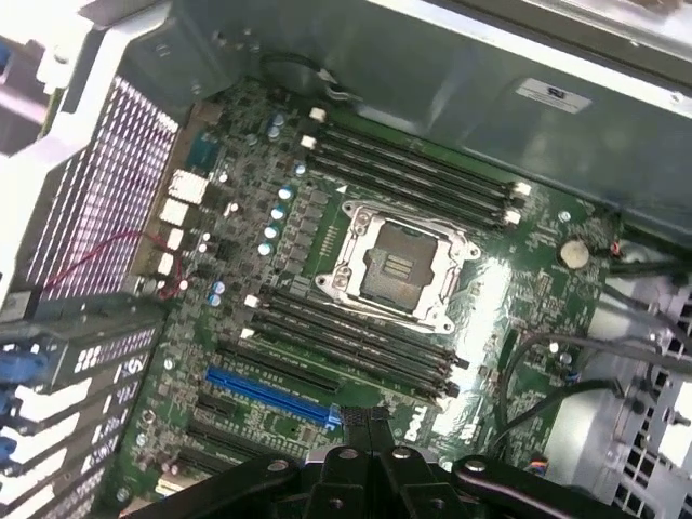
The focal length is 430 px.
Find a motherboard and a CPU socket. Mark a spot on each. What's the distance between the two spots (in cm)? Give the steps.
Motherboard: at (363, 264), depth ≈ 29.7 cm
CPU socket: at (400, 262), depth ≈ 30.1 cm
Difference across the image ≈ 2.6 cm
Depth difference = 30.1 − 29.7 = 0.4 cm
Total distance = √(difference across the image² + depth difference²) = √(2.6² + 0.4²) = 2.6 cm
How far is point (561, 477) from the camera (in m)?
0.31
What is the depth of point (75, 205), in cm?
19.8
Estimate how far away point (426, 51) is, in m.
0.18
